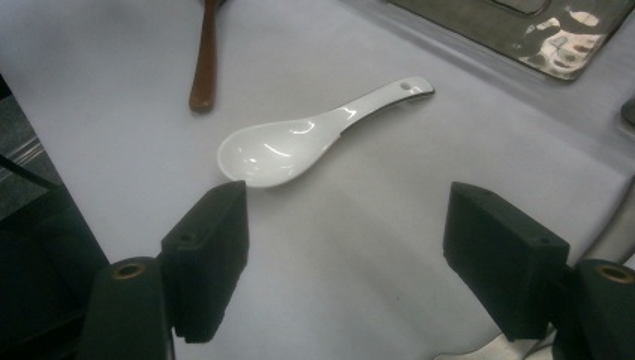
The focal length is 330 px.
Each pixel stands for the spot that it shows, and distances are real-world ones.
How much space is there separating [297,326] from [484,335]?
0.082 m

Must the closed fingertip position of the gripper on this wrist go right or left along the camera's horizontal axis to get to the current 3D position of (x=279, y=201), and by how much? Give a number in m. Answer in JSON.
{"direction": "left", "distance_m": 0.030}

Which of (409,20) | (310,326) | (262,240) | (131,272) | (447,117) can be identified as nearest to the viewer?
(131,272)

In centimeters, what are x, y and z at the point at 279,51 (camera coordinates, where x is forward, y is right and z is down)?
(23.5, -2.7, -9.3)

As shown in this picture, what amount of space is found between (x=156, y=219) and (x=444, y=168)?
164 mm

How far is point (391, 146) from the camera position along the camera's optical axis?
0.188 m

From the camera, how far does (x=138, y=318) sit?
5.2 centimetres

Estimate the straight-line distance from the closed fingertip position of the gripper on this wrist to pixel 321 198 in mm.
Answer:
66

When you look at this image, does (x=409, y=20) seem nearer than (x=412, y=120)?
No

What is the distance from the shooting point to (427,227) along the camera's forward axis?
164mm

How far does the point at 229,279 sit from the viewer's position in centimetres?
8.2

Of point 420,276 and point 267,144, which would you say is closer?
point 420,276

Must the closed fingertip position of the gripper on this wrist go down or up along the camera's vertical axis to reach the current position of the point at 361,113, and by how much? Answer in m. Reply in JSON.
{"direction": "up", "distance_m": 0.045}

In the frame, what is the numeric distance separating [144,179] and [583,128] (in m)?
0.255

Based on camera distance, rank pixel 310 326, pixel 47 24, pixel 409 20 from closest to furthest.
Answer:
pixel 310 326 → pixel 409 20 → pixel 47 24

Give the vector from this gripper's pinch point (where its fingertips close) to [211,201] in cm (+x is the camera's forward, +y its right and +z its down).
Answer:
(-2.7, -3.6, -0.1)

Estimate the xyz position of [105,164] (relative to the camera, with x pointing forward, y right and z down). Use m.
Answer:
(0.208, -0.136, -0.010)

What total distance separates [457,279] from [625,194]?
0.095m

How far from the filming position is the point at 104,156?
0.692 feet

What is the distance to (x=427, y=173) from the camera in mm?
177

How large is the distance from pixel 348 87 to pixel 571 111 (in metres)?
0.129

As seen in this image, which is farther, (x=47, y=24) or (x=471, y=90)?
(x=47, y=24)

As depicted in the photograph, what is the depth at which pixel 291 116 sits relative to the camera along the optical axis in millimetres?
207

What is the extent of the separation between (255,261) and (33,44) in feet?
0.928

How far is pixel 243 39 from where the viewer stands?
0.246 meters

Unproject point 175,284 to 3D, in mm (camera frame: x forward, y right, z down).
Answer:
(65, -28, 21)

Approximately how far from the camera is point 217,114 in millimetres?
215
